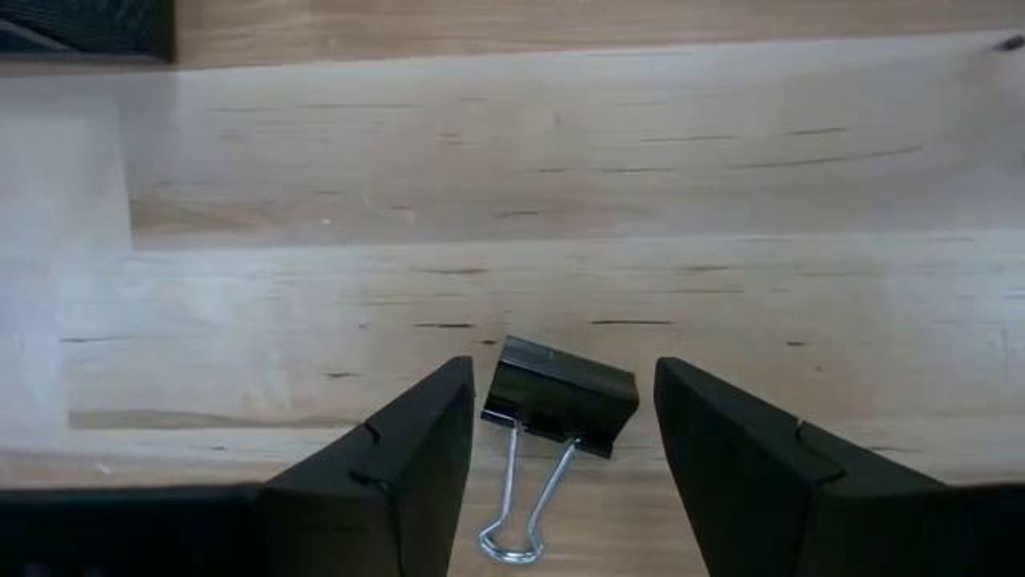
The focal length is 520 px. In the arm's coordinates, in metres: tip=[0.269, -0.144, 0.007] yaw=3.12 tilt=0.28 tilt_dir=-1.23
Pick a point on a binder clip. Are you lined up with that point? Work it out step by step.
Binder clip: pixel (561, 398)
Going straight down, the gripper lands at: (571, 361)
Offset right in the picture: about -0.002 m
Offset up in the picture: about -0.008 m
Picture right, in the arm's axes = (cos(yaw), sin(yaw)) = (cos(3.12), sin(3.12)) = (-1.000, 0.022)
Picture up, in the arm's axes = (-sin(yaw), cos(yaw)) = (-0.022, -1.000)
Move = offset right * picture right + offset up * picture up = -0.002 * (-1.000, 0.022) + (-0.008) * (-0.022, -1.000) = (0.002, 0.008) m
Goal = tip + move = (0.269, -0.144) + (0.002, 0.008) = (0.271, -0.136) m
Distance to move = sqrt(0.002^2 + 0.008^2) = 0.008 m
Lined up (within 0.02 m)? 0.008 < 0.02, so yes
